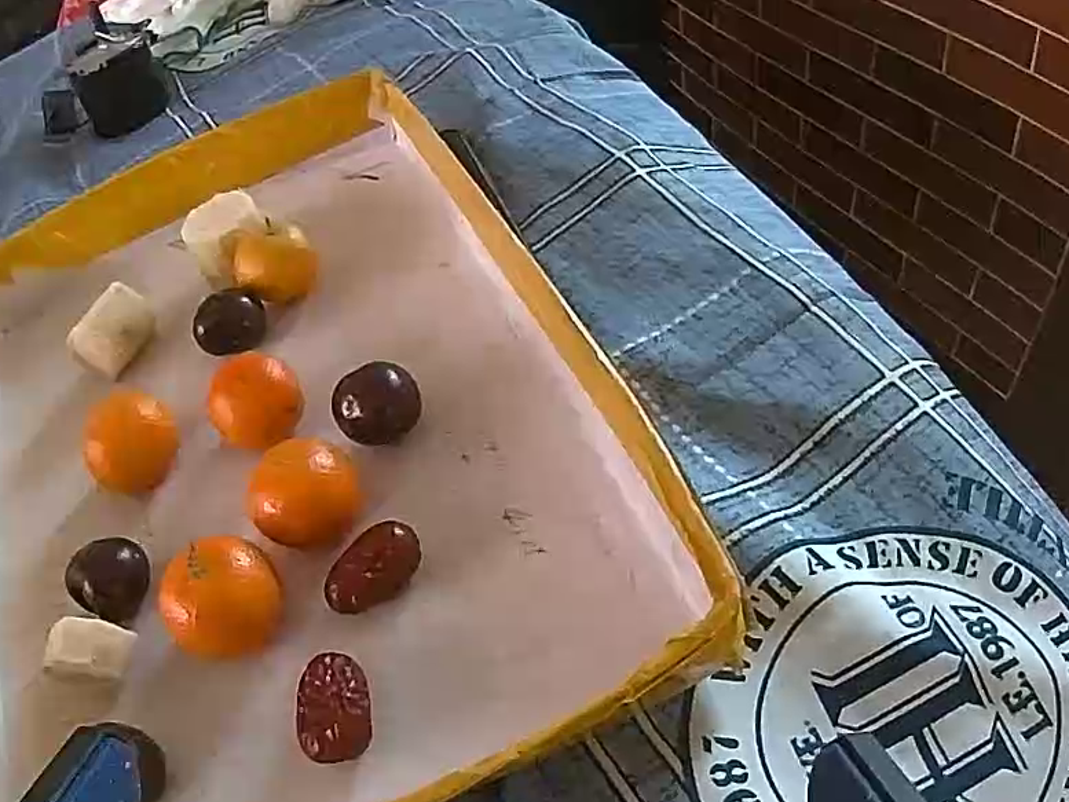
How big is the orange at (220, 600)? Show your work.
Actual size ≈ 3.5 cm
Endpoints: (220, 535), (220, 656)
Size in pixels = 656 - 535 = 121 px
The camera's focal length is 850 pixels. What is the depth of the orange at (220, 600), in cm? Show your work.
Distance = focal length × actual size / size in pixels = 850 × 3.5 / 121 = 24.6 cm
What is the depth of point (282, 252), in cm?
31.9
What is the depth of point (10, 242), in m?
0.36
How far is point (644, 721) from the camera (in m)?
0.22
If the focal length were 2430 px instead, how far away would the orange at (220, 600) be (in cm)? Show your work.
Distance = focal length × actual size / size in pixels = 2430 × 3.5 / 121 = 70.3 cm
